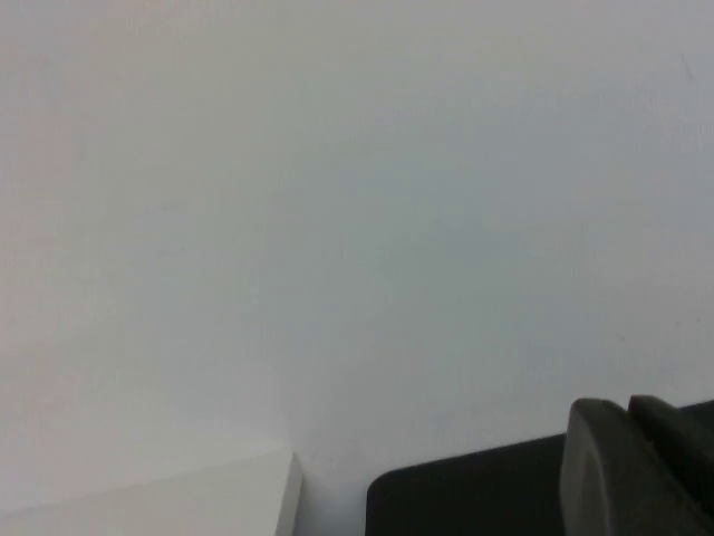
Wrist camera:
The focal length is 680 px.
- What's the depth to the spot at (x=394, y=21) (m)? Round it. Number only.
= 0.59
- Estimate the distance from the camera to the spot at (x=162, y=114). (Unit: m) Round it. Number only.
= 0.63
- How much distance separates the camera from the spot at (x=153, y=185) (m)? Round it. Number only.
= 0.65
- What's the depth of the spot at (x=433, y=163) in this frame (m)? Round it. Number only.
= 0.63
- Give me the depth of the spot at (x=460, y=214). (Unit: m) Round it. Number only.
= 0.65
- Is the spot at (x=437, y=354) in excess of 0.44 m from the lens? Yes or no?
= Yes
- What is the direct line distance between the spot at (x=153, y=185) and the spot at (x=433, y=163) (m)? Round it. Number only.
= 0.27
- How far from the camera would you say the spot at (x=687, y=398) is (m)? Round it. Number only.
= 0.72
